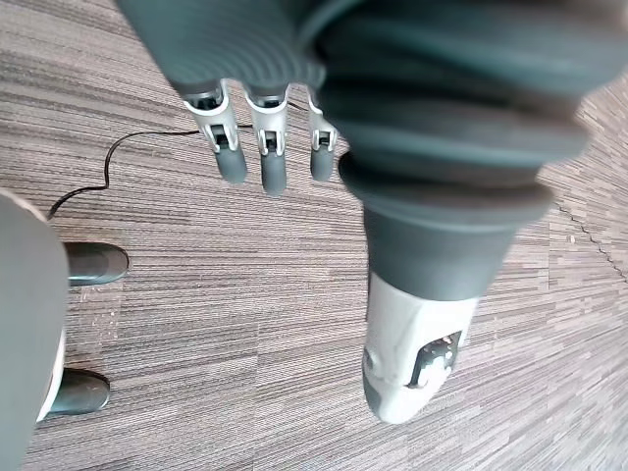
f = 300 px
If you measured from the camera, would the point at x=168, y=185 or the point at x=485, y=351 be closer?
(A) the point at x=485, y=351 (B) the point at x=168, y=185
B
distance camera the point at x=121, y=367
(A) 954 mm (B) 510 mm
B
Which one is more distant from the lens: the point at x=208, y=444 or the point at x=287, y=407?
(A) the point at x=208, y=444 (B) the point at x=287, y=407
B
